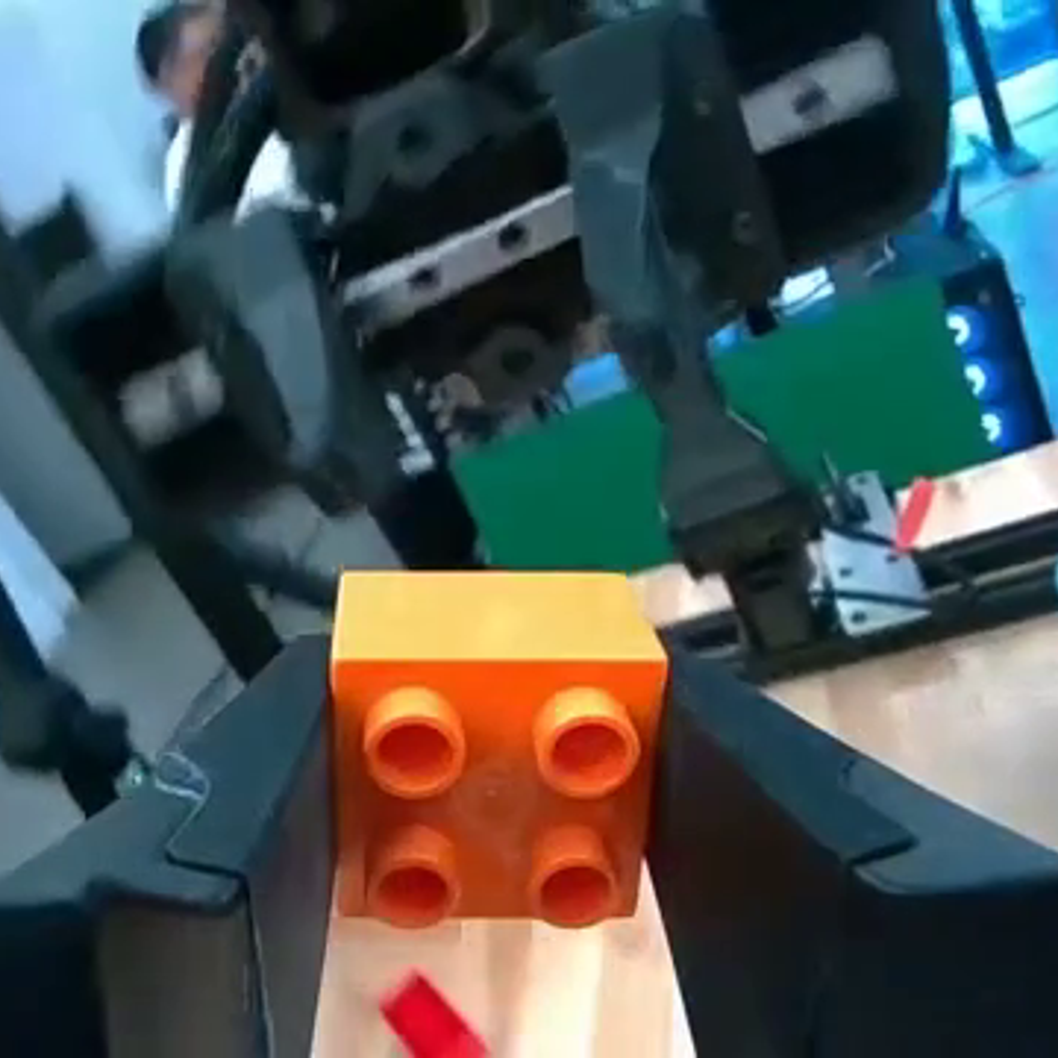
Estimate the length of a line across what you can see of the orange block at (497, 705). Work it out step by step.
Real span ≈ 3.4 cm
Edges: (494, 916), (499, 575)
Apparent span = sqrt((499 - 494)^2 + (916 - 575)^2) = 341 px
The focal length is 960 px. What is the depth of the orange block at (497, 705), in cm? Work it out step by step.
Depth = focal length * real span / apparent span = 960 * 3.4 / 341 = 9.6 cm
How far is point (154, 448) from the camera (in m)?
0.22
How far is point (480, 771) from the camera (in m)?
0.09
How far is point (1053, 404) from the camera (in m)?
2.27
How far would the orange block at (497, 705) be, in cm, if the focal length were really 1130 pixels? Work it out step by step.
Depth = focal length * real span / apparent span = 1130 * 3.4 / 341 = 11.3 cm
